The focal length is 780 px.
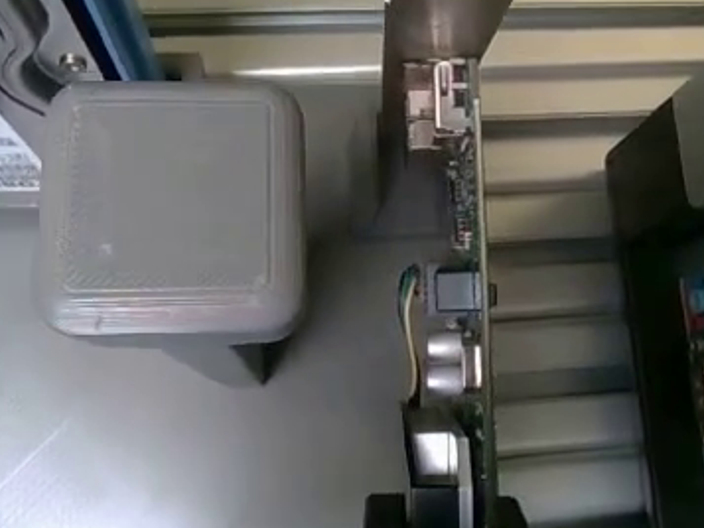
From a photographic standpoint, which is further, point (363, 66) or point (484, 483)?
point (363, 66)

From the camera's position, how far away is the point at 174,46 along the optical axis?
24.7cm

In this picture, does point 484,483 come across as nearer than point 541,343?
Yes

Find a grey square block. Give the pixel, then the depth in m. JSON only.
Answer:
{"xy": [172, 211], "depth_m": 0.084}

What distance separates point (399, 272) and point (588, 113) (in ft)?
0.270

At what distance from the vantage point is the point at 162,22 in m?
0.247

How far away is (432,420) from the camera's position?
0.137 m

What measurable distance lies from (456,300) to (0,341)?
0.136m

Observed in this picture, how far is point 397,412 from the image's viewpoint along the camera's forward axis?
0.220m

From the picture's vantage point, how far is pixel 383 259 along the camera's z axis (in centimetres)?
22.8

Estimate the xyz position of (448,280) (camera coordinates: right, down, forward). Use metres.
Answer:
(0.017, 0.003, 0.139)

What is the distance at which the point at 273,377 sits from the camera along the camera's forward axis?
220mm

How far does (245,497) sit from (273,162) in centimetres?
14.7

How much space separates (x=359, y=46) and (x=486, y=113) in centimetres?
4.6

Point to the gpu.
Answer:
[458, 241]

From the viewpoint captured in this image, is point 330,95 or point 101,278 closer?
point 101,278

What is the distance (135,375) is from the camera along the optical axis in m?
0.215

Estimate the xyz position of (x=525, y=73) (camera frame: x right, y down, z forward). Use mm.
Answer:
(57, -62, 248)

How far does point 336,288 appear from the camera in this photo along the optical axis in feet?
0.741
